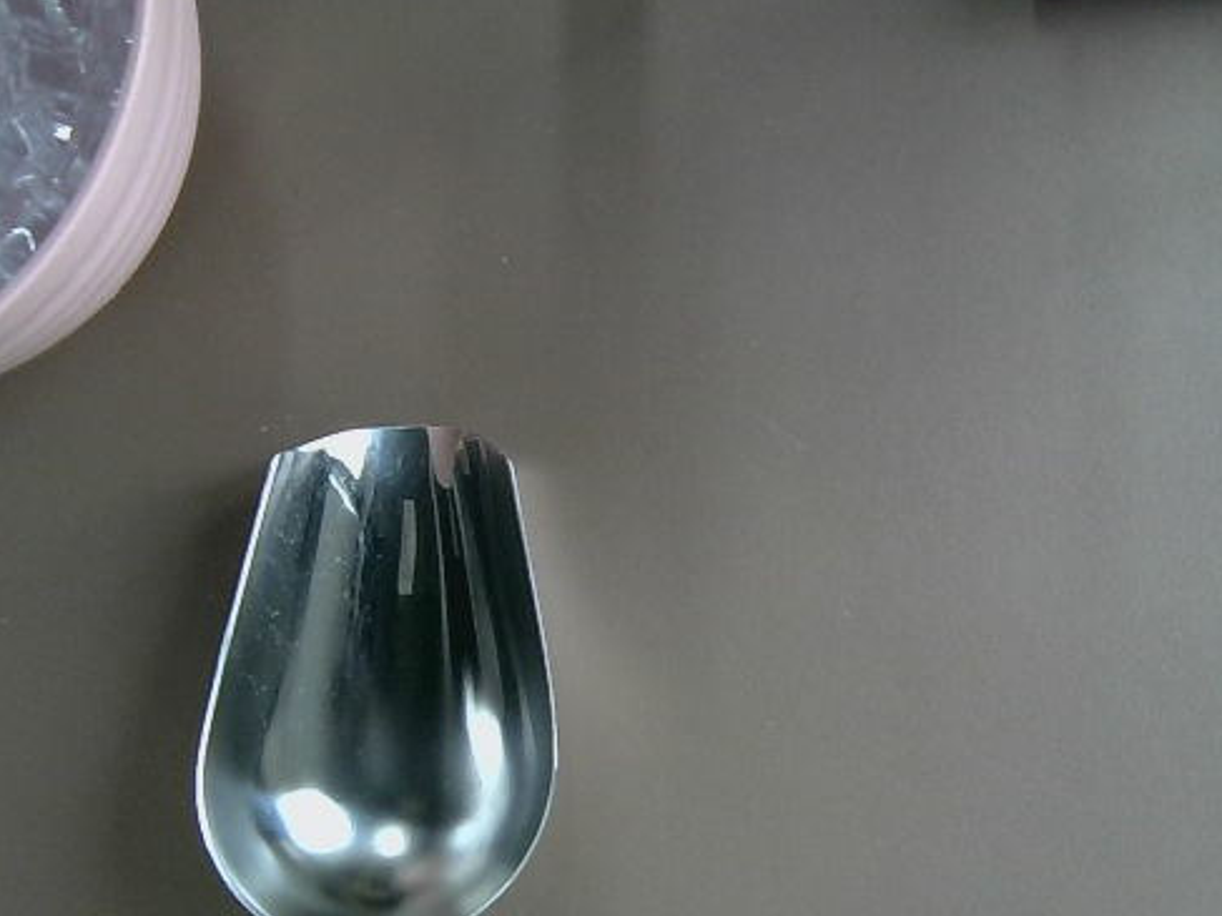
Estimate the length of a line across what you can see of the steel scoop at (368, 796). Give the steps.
True span ≈ 9.7 cm
Opposite edges: (197, 757), (539, 835)
Span in pixels = √((539 - 197)² + (835 - 757)²) = 351 px
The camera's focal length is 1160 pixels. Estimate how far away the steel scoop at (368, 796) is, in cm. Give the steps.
Distance from the camera = focal length × true span / span in pixels = 1160 × 9.7 / 351 = 32.1 cm
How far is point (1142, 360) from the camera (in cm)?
34.4
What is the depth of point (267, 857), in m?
0.319
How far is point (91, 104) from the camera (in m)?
0.302
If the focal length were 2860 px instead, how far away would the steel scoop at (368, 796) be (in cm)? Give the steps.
Distance from the camera = focal length × true span / span in pixels = 2860 × 9.7 / 351 = 79.0 cm
